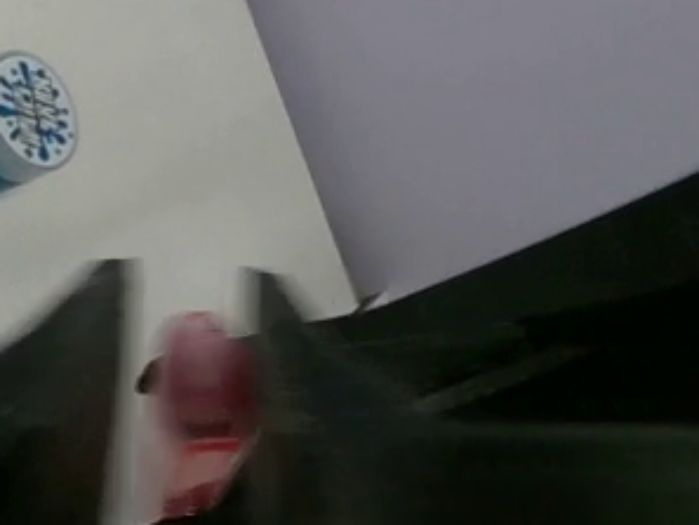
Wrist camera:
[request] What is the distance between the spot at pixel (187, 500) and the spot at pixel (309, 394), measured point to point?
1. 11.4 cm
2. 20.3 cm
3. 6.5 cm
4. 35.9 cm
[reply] 3.
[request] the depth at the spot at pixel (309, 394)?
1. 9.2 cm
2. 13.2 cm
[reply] 1.
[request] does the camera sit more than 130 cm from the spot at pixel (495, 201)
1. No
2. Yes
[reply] 1.
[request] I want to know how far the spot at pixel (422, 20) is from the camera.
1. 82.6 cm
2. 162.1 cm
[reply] 1.
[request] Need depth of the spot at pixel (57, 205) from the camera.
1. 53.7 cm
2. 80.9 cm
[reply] 1.
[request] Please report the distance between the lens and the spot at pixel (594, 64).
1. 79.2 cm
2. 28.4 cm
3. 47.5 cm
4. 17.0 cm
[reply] 1.
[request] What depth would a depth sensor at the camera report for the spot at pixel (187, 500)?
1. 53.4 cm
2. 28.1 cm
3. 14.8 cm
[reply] 3.
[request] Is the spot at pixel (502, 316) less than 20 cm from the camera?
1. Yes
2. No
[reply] 1.
